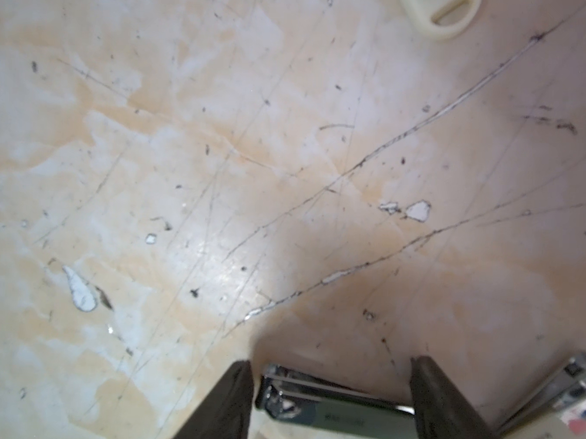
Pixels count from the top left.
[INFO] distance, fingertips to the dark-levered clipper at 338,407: 0.3 in.
